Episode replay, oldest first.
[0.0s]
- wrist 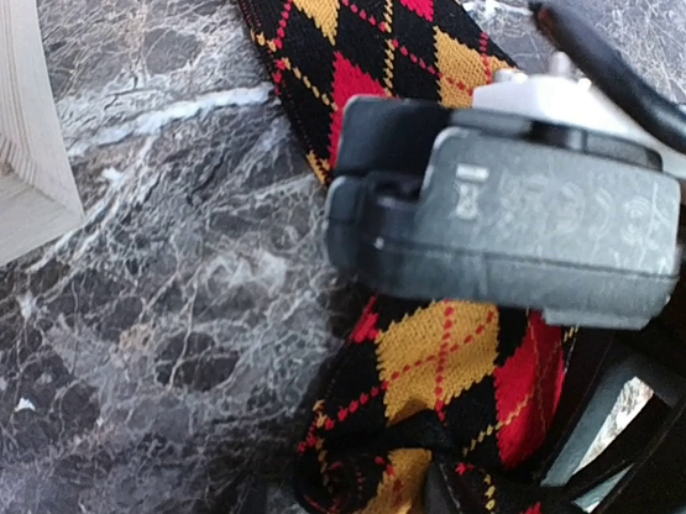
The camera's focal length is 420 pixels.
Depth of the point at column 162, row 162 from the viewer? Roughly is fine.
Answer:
10 centimeters
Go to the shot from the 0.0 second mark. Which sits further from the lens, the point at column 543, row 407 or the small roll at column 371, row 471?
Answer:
the point at column 543, row 407
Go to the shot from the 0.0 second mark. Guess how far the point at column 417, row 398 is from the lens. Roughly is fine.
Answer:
10 centimeters
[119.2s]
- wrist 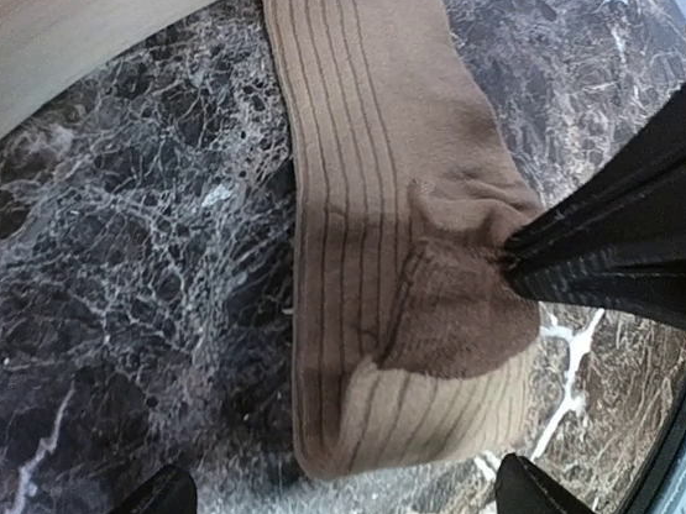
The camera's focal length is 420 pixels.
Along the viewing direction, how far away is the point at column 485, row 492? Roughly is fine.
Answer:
14 centimeters
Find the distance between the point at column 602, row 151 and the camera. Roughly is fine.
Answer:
19 centimeters
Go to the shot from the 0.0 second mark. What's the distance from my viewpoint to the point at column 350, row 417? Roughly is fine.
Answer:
10 centimeters
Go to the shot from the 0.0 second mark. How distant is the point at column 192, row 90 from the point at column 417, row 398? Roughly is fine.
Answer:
10 centimeters
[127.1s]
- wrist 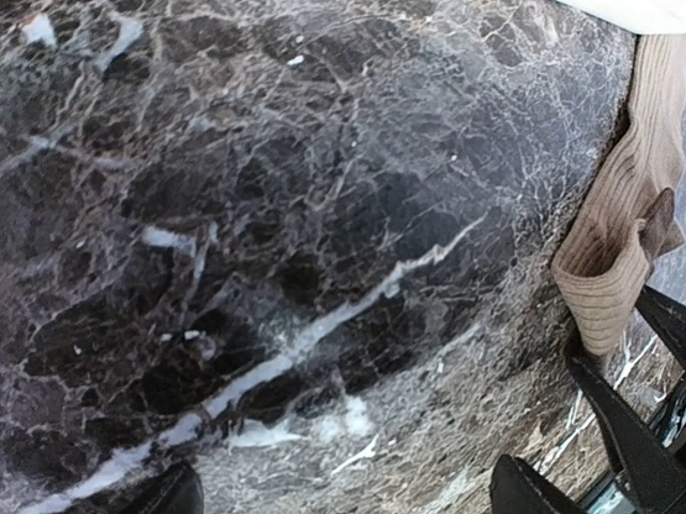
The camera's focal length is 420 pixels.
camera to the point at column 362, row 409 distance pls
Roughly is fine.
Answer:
12 centimeters
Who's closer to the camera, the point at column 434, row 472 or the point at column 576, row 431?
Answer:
the point at column 434, row 472
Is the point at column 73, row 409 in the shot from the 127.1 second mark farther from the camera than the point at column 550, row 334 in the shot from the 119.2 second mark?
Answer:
nope
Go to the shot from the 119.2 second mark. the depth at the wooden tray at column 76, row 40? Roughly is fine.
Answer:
9 centimeters
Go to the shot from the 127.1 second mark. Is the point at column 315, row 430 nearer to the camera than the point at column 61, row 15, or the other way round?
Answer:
the point at column 61, row 15
